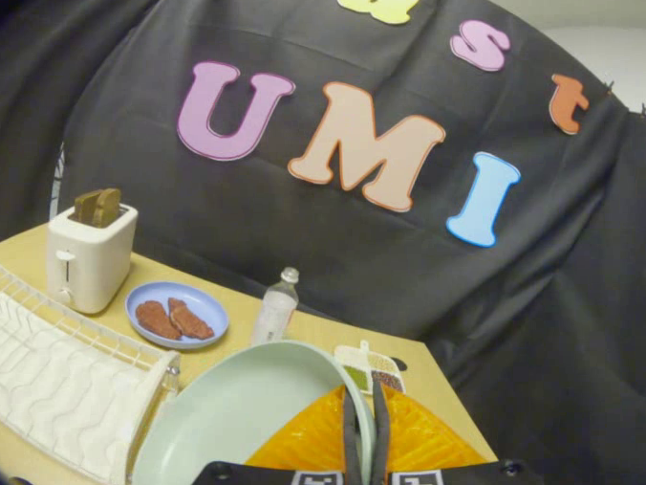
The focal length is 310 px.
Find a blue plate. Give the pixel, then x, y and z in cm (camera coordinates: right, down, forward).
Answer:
(176, 315), at (-29.8, 15.8, 56.3)

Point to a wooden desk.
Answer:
(35,472)

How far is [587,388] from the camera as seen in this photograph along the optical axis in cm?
60.5

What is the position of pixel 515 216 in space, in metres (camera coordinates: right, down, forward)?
(0.597, -0.104, 0.847)

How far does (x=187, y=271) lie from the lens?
873 millimetres

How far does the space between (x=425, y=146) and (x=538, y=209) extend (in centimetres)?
44.2

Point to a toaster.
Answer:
[91, 256]

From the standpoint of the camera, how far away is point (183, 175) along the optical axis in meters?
0.799

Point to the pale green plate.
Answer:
(227,425)

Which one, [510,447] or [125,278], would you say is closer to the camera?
[125,278]

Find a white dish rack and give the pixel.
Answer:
(44, 366)

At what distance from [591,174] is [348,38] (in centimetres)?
95.0

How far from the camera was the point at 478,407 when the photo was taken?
0.942 meters

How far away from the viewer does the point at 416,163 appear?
809 millimetres

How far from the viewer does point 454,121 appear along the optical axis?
78.4 cm

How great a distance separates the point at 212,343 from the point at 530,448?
3.551 ft

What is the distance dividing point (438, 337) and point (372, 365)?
40.6cm

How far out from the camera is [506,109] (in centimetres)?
77.3

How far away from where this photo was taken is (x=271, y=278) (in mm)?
884

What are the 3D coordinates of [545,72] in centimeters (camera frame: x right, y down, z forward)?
(74.5, -72.8, 73.6)

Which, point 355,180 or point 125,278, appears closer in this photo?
point 125,278

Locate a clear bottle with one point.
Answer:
(276, 303)
